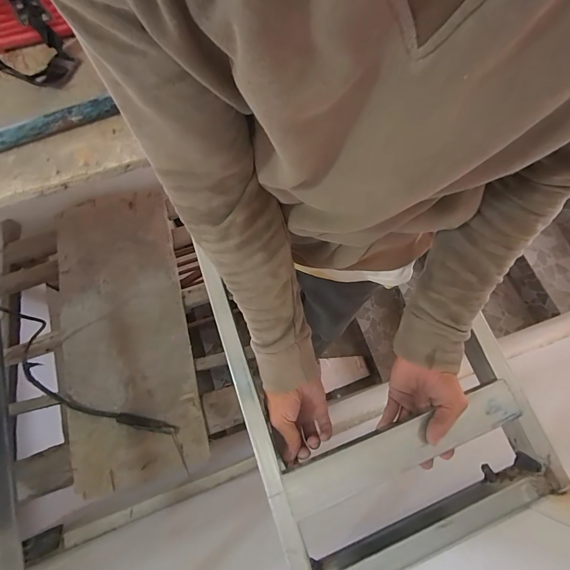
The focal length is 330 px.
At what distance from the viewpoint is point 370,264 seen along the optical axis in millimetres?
470

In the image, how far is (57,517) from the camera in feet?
4.472

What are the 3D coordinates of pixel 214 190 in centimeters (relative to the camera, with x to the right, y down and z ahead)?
(-6.8, -9.2, 32.2)

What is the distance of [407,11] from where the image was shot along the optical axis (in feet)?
0.517

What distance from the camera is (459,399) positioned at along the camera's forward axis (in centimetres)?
41.6

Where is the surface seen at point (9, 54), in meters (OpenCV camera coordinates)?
(-0.462, -0.386, 0.556)

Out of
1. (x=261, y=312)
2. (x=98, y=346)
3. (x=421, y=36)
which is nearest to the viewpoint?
(x=421, y=36)

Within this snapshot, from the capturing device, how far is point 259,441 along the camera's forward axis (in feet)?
1.396

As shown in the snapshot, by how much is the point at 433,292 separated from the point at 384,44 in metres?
0.297

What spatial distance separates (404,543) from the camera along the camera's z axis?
1.317 ft

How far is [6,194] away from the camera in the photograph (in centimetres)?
47.9

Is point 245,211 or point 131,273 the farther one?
point 131,273

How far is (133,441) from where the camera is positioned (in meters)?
1.104

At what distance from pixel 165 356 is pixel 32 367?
408 mm

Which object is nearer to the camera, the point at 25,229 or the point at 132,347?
the point at 132,347

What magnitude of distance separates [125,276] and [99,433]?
0.564 m

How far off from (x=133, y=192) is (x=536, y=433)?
1.466 metres

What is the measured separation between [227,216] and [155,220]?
3.889ft

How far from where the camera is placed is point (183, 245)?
1.441 meters

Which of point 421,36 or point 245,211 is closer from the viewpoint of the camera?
point 421,36

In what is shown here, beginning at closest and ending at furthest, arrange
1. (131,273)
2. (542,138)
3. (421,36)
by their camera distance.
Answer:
1. (421,36)
2. (542,138)
3. (131,273)

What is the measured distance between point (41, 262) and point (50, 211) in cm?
26.0

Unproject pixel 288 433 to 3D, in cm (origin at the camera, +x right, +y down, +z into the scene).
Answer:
(0.5, 19.5, 43.7)
